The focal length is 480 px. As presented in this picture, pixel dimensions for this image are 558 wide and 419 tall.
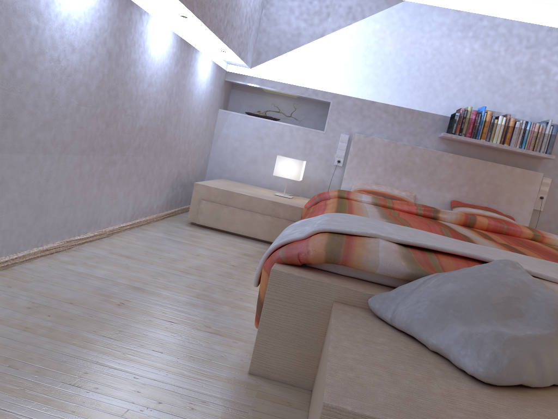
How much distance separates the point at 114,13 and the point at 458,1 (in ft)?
10.1

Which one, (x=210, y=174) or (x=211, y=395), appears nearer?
(x=211, y=395)

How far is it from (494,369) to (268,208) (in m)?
2.62

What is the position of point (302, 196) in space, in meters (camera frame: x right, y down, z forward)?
(0.22, -0.13, 4.54)

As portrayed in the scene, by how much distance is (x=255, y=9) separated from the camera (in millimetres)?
4142

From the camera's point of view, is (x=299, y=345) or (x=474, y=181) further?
(x=474, y=181)

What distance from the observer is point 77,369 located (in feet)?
4.50

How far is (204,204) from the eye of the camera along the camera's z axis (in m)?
3.69

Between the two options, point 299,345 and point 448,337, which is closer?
point 448,337

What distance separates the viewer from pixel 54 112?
211 cm

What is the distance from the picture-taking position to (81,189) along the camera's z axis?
97.6 inches

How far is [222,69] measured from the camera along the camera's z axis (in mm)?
4362

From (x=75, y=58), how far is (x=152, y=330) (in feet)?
4.21

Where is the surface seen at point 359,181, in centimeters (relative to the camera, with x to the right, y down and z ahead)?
(73, -25, 435)

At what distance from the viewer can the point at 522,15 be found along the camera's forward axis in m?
4.12

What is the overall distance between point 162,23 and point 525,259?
2388 millimetres

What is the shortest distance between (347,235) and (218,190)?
6.99ft

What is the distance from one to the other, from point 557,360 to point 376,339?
442mm

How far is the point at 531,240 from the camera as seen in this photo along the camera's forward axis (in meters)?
3.23

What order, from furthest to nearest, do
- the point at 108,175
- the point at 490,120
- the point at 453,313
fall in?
the point at 490,120
the point at 108,175
the point at 453,313

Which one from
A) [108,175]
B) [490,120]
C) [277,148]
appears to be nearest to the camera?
[108,175]

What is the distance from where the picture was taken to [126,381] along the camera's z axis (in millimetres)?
1367

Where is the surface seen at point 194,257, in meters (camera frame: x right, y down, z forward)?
(-0.49, 0.28, 2.83)
